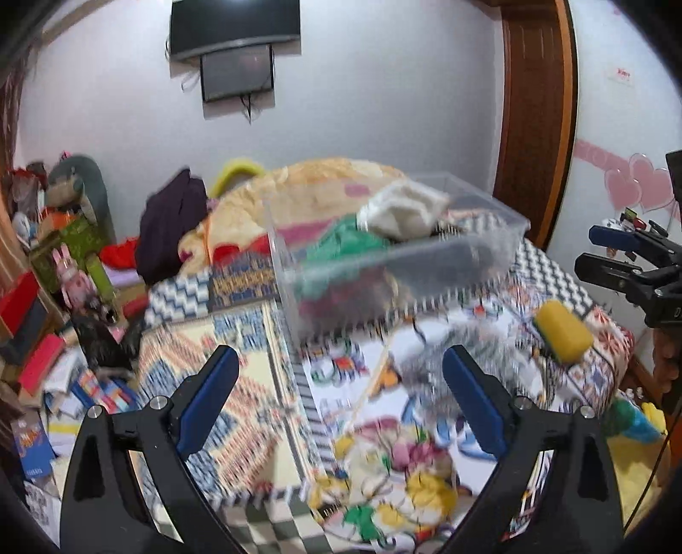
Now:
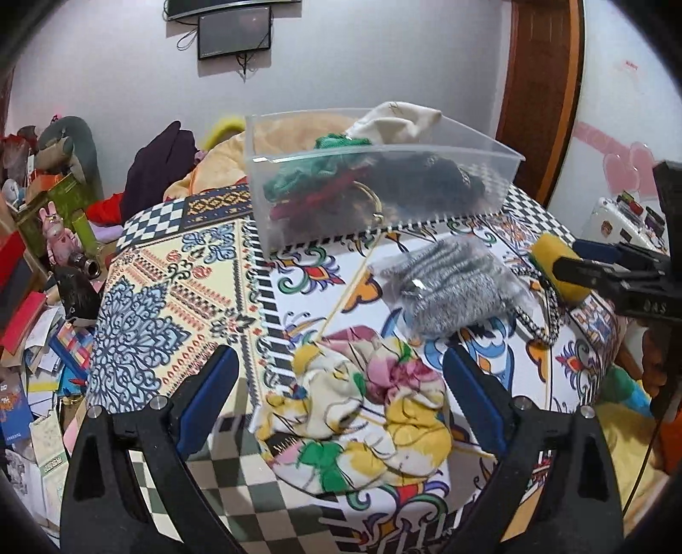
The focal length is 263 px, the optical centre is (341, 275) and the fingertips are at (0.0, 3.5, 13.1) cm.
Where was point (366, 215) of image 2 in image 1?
[385, 303]
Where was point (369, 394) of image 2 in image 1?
[394, 468]
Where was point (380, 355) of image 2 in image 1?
[402, 441]
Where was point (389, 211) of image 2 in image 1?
[405, 291]
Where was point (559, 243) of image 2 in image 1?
[562, 309]
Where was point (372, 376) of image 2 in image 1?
[396, 456]
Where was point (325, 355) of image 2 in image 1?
[359, 444]
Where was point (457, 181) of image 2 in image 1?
[467, 258]
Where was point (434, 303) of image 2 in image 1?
[445, 391]
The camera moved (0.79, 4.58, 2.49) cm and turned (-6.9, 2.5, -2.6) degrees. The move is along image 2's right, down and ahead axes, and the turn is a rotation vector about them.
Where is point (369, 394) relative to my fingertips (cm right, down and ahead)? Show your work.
Match in image 1: (394, 468)
Lens distortion: too large to triangulate
Depth by eye ≈ 11.2 cm
Right of the camera ≈ 1.3 cm
Down from the camera ≈ 5.5 cm
From the fingertips = (right, down, depth) − fingertips = (1.3, 5.5, 11.2) − (0.0, 3.5, 13.1) = (1.3, 2.0, -1.9) cm
Between the fingers? maybe
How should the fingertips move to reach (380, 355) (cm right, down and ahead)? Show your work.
Match in image 1: (402, 441)
Lens distortion: too large to triangulate
Depth by eye ≈ 11.6 cm
Right of the camera ≈ 1.8 cm
Down from the camera ≈ 3.7 cm
From the fingertips = (right, down, depth) − fingertips = (1.8, 3.7, 11.6) − (0.0, 3.5, 13.1) = (1.8, 0.2, -1.5) cm
Between the fingers? yes
